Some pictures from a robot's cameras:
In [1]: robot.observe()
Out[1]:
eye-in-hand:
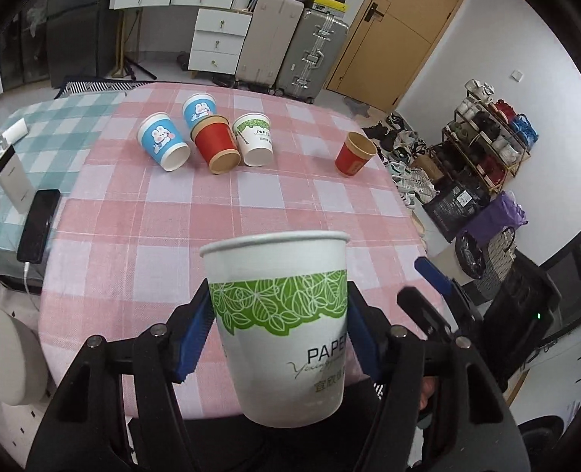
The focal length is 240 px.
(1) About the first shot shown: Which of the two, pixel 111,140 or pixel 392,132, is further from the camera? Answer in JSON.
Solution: {"value": "pixel 392,132"}
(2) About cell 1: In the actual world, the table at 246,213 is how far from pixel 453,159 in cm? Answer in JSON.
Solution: {"value_cm": 196.1}
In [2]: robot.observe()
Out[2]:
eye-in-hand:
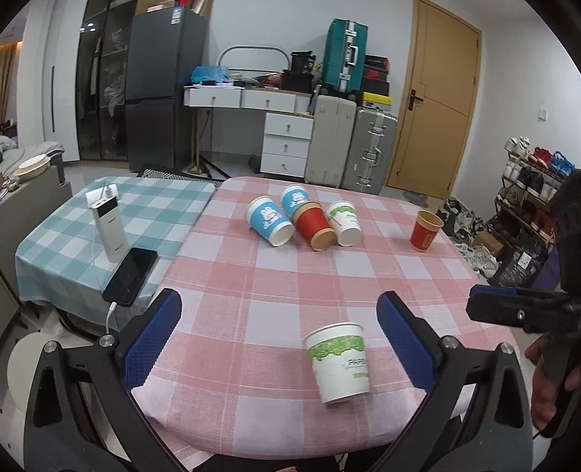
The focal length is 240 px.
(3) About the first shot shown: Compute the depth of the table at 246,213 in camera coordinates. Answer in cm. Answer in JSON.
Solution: {"value_cm": 36.5}
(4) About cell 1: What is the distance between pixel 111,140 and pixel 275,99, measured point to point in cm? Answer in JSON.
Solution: {"value_cm": 46.5}
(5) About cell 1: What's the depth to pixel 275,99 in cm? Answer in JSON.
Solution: {"value_cm": 60.5}
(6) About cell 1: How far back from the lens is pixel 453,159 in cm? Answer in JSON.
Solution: {"value_cm": 154.6}
